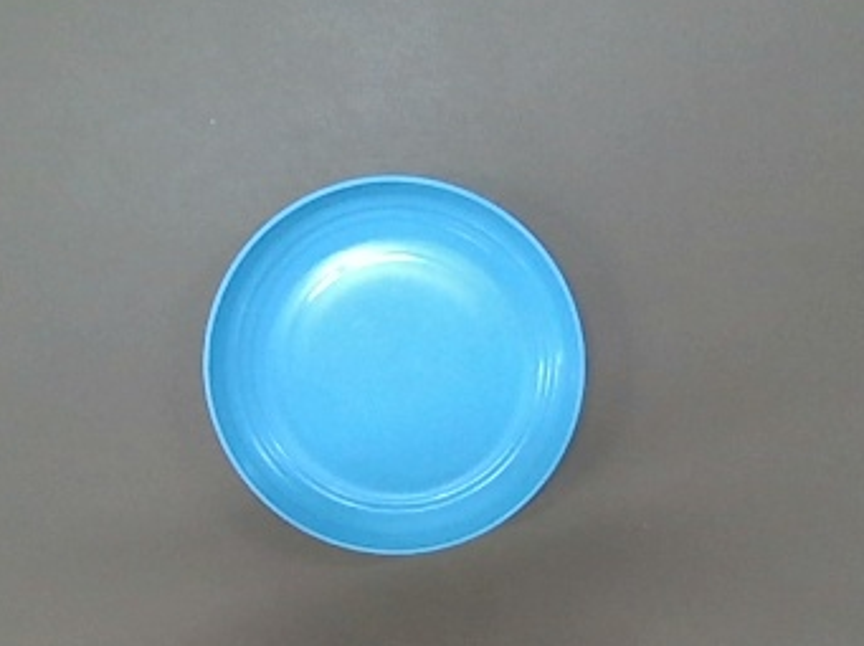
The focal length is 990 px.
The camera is 53.0 cm above the table.
